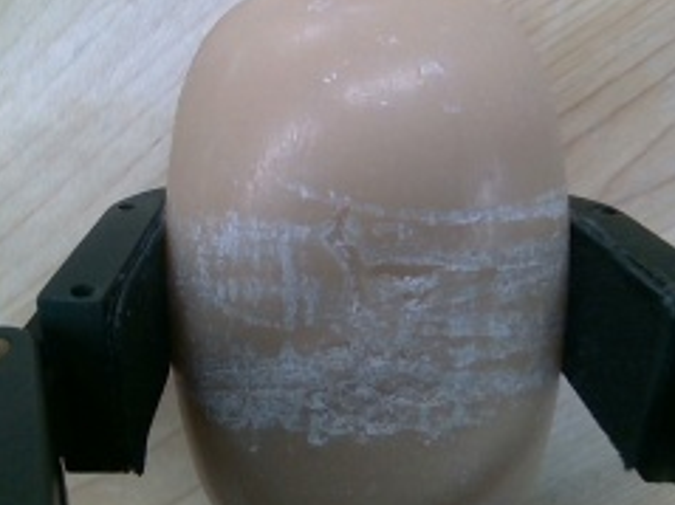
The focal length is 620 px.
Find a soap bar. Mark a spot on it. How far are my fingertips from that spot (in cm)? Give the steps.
Where the fingertips would meet: at (351, 236), depth ≈ 11.2 cm
Soap bar: at (368, 187), depth ≈ 6.5 cm
Ahead = object depth − fingertip depth = 6.5 − 11.2 = -4.7 cm
Right of the fingertips ≈ -0.2 cm
Down from the fingertips ≈ -0.6 cm
Total distance = √(ahead² + right² + down²) = √((-4.7)² + (-0.2)² + (-0.6)²) = 4.7 cm
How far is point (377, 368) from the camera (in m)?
0.07
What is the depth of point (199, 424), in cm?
7.8
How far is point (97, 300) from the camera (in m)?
0.06
